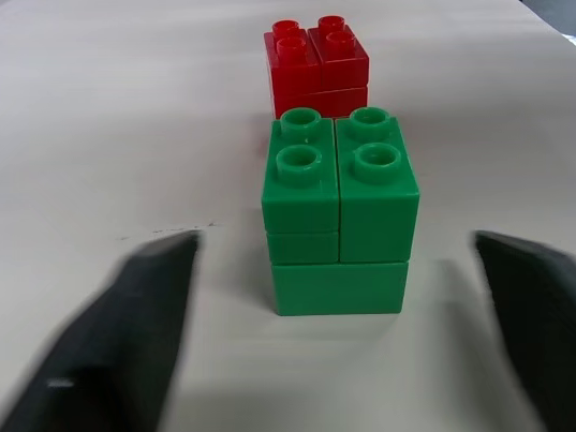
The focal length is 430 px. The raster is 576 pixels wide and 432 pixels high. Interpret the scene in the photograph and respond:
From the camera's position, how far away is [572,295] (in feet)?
0.22

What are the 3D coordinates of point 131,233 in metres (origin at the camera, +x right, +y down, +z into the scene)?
(-0.047, 0.005, 0.129)

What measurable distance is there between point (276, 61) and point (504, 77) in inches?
4.68

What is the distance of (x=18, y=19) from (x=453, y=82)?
12.39 inches

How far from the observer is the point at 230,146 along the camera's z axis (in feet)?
0.54

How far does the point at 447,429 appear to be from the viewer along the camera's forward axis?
0.258 feet

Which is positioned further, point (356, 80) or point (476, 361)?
point (356, 80)

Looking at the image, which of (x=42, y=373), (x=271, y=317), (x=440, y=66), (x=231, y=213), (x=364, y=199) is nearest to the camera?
(x=42, y=373)

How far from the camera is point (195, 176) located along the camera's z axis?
0.15 meters

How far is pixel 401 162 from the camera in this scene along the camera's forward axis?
85 mm

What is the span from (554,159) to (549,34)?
0.417 ft

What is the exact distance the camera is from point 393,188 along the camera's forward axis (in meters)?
0.08

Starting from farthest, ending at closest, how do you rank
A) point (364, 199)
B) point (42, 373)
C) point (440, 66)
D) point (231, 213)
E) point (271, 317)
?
1. point (440, 66)
2. point (231, 213)
3. point (271, 317)
4. point (364, 199)
5. point (42, 373)

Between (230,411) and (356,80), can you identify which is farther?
(356,80)

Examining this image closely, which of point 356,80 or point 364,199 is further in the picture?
point 356,80

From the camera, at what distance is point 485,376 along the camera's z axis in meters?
0.09

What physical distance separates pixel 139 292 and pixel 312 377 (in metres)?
0.04

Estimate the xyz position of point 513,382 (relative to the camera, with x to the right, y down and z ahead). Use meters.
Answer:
(0.046, 0.034, 0.084)

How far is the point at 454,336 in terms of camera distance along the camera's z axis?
0.312ft

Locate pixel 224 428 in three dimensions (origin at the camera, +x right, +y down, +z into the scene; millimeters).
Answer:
(-12, 41, 81)

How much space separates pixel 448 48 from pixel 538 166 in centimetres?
11.1

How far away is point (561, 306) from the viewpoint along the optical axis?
0.222 feet

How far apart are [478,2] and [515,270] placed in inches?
10.10
